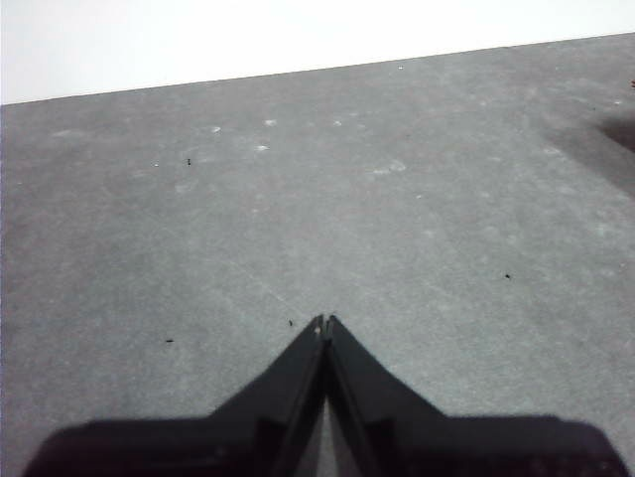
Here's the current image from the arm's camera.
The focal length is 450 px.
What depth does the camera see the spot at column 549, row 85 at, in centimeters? 60.0 centimeters
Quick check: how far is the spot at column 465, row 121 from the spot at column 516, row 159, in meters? 0.104 meters
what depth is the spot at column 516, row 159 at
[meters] 0.439 meters
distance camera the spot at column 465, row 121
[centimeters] 52.1 centimeters
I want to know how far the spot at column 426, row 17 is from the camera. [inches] 28.1 inches
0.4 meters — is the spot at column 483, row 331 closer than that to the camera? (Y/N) Y
